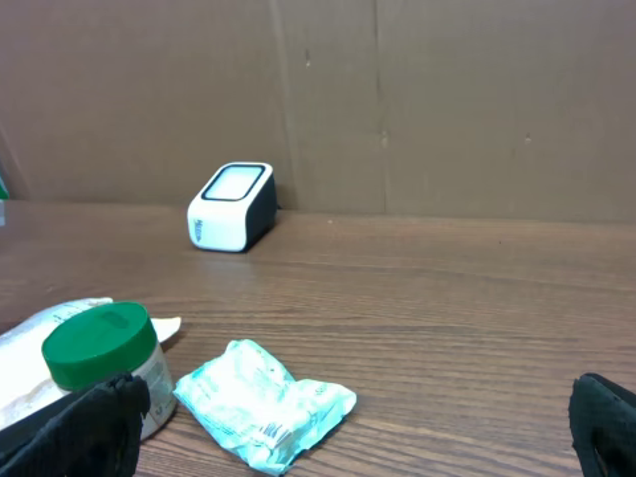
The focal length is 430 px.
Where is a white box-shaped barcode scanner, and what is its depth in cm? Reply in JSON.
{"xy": [232, 210], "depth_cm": 55.3}
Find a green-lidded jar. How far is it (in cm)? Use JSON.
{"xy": [102, 345], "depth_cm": 27.8}
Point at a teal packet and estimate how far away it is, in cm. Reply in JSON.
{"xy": [268, 415], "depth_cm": 29.3}
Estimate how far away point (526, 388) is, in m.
0.329
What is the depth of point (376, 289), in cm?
46.9
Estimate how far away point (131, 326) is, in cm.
29.5
